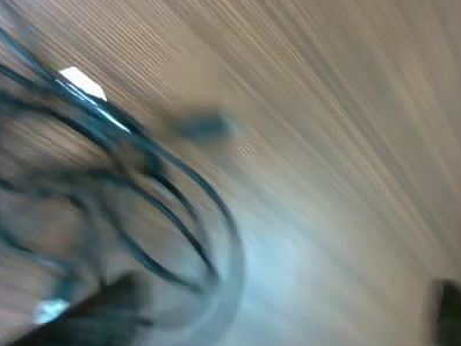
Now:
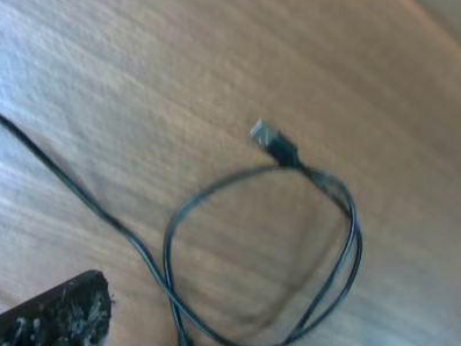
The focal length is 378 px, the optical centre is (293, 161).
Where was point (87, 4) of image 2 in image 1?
out of view
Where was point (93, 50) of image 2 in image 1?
out of view
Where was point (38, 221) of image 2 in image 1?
out of view
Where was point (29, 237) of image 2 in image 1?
out of view
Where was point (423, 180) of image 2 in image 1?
out of view
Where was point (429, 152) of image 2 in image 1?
out of view
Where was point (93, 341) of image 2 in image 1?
on the gripper
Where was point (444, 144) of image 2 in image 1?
out of view
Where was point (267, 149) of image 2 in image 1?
out of view
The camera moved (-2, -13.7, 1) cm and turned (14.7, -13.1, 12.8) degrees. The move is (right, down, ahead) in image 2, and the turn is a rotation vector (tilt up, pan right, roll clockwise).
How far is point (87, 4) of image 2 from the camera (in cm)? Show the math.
In image 1: out of view, so can't triangulate
Depth by eye ~ 20.5 cm
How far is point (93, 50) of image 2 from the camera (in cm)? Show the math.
In image 1: out of view, so can't triangulate
Depth by eye ~ 20.4 cm
